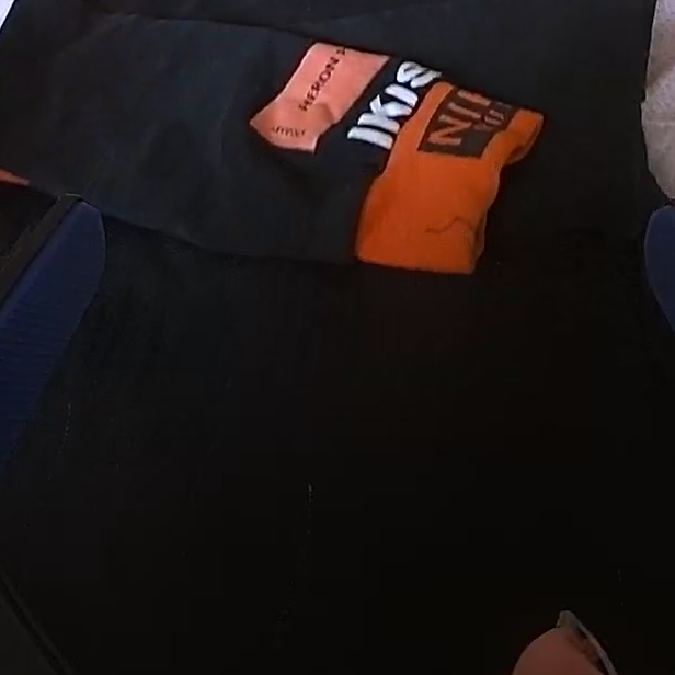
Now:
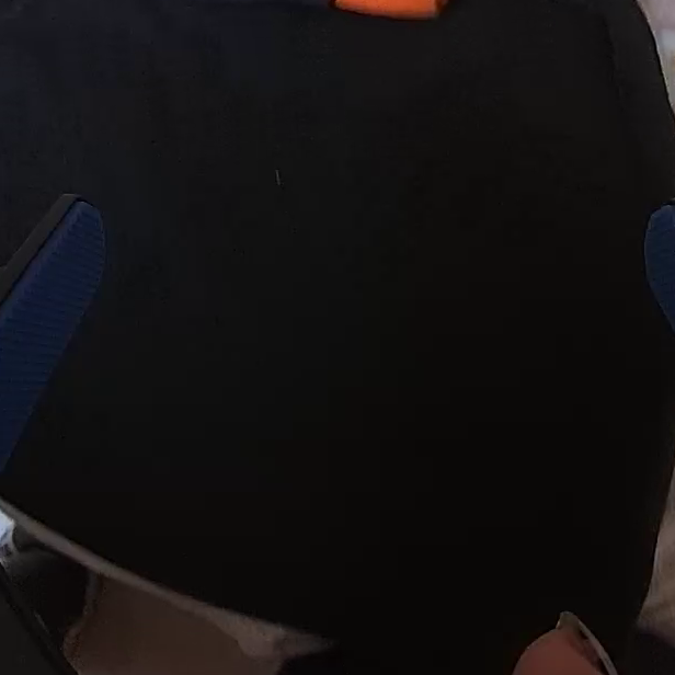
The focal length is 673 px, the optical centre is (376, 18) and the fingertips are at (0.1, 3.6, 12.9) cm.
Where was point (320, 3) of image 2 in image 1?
[342, 262]
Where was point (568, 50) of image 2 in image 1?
[621, 309]
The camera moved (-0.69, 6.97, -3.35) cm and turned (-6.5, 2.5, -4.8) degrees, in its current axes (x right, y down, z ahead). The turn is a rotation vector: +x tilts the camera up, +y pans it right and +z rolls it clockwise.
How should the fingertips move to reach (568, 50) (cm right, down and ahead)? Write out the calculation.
In image 1: (621, 309)
Lens distortion: too large to triangulate
Depth by eye ≈ 25.2 cm
Right of the camera ≈ 7.4 cm
Down from the camera ≈ 1.2 cm
From the fingertips = (right, down, depth) − fingertips = (7.4, 1.2, 25.2) − (0.1, 3.6, 12.9) = (7.3, -2.4, 12.3) cm
Between the fingers? no
